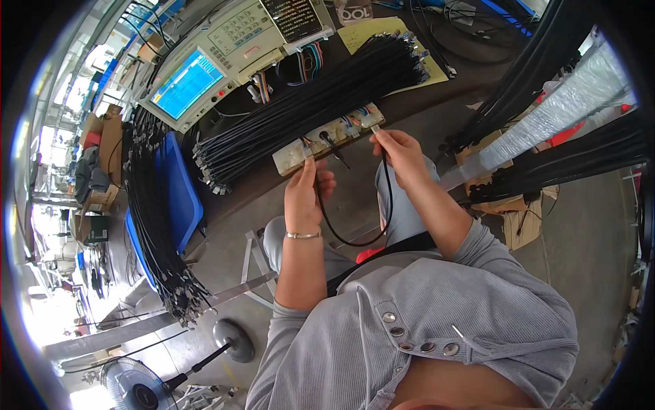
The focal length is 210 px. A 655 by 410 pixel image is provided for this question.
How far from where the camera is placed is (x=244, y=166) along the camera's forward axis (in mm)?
399

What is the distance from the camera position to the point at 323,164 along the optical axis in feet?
1.282

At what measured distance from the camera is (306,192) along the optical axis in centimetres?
35.2

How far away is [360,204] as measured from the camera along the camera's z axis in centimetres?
103.4

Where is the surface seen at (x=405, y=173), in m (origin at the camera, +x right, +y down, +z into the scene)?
(0.122, -0.067, 0.340)

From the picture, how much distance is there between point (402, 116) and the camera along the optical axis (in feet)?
1.309

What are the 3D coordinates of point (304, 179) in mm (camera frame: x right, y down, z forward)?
(-50, -58, 357)

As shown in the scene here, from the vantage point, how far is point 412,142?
0.339m

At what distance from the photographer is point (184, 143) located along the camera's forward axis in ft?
1.571

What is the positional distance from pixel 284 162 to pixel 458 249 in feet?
1.206

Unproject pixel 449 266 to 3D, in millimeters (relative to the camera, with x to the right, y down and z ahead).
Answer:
(159, 73, 250)

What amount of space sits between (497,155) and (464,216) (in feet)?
0.423

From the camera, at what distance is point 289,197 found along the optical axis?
0.359m

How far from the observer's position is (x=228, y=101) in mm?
442

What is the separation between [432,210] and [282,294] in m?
0.305

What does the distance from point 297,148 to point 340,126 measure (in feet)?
0.305

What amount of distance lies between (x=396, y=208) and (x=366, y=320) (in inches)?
13.16
